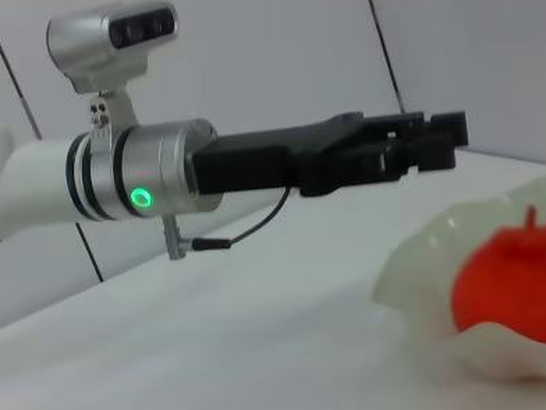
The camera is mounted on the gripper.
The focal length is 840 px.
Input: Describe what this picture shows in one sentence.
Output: A robot arm with a black gripper and a camera mounted on its wrist reaches over a white surface, with a red, round, stemmed object in a pale wavy-edged bowl at the right.
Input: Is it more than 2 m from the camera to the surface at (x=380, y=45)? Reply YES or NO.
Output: NO.
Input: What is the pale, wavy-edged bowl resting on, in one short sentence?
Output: The bowl is resting on a white surface.
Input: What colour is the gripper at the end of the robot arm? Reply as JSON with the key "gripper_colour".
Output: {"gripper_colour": "black"}
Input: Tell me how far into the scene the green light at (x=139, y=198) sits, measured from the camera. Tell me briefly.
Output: Close to 0.525 m.
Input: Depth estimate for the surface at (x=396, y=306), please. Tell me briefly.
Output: Roughly 0.528 m.
